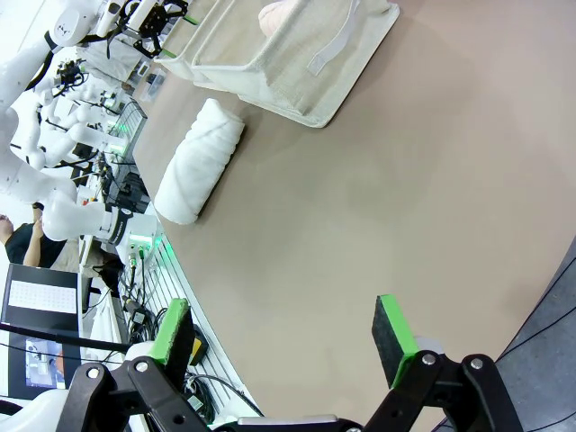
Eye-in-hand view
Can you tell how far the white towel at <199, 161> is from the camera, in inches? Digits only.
20.2
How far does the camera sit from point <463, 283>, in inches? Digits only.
9.6
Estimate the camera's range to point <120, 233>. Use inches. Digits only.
38.0
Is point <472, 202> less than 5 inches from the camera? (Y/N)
N
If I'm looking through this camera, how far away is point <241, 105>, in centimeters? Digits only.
58.1
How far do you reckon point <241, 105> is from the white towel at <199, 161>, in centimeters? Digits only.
14.8
